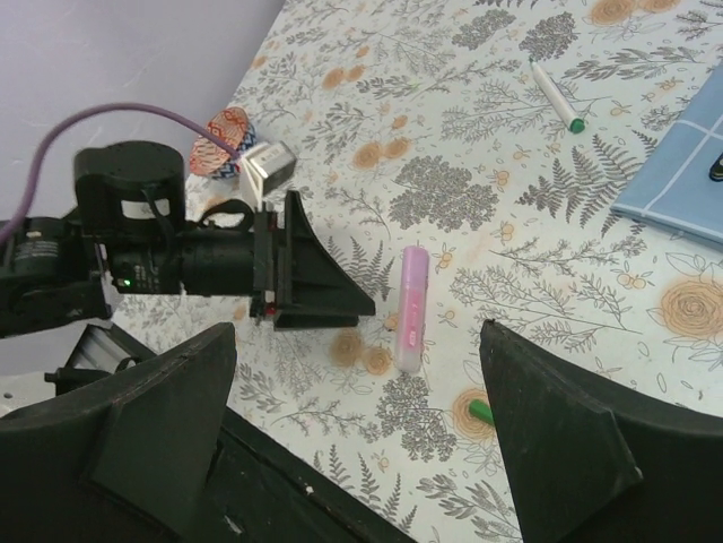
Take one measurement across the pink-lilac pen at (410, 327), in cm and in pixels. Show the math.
Actual size ≈ 12.5 cm
Edge pixels: (407, 371), (416, 246)
Size in pixels = sqrt((416 - 407)^2 + (371 - 246)^2) = 125 px
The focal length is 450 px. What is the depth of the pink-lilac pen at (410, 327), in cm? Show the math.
Distance from the camera = focal length * actual size / size in pixels = 450 * 12.5 / 125 = 45.0 cm
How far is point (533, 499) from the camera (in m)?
0.103
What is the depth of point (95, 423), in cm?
7.2
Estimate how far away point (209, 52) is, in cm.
78.2
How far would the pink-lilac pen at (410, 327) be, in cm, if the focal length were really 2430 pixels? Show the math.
Distance from the camera = focal length * actual size / size in pixels = 2430 * 12.5 / 125 = 243.0 cm
